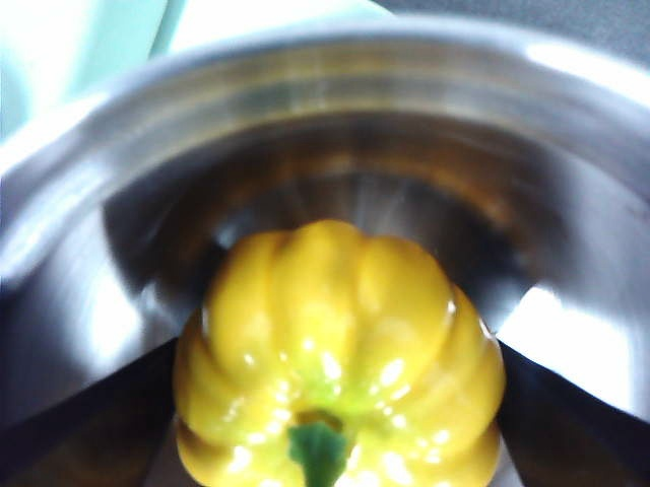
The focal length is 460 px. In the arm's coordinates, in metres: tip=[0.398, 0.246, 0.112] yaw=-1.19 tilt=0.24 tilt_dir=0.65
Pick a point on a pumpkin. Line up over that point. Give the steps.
Pumpkin: at (338, 354)
Where the gripper would land: (336, 352)
Gap right in the picture ≈ 0.002 m
Gap up in the picture ≈ 0.016 m
Picture right, in the arm's axes = (cos(yaw), sin(yaw)) = (cos(-1.19), sin(-1.19)) = (0.372, -0.928)
Picture up, in the arm's axes = (-sin(yaw), cos(yaw)) = (0.928, 0.372)
Move = gap right × picture right + gap up × picture up = 0.002 × (0.372, -0.928) + 0.016 × (0.928, 0.372) = (0.016, 0.004) m
Goal = tip + move = (0.398, 0.246) + (0.016, 0.004) = (0.414, 0.250) m
Length of the move = √(0.016² + 0.004²) = 0.016 m
Lined up before the move (within 0.02 m)? 0.016 < 0.02, so yes
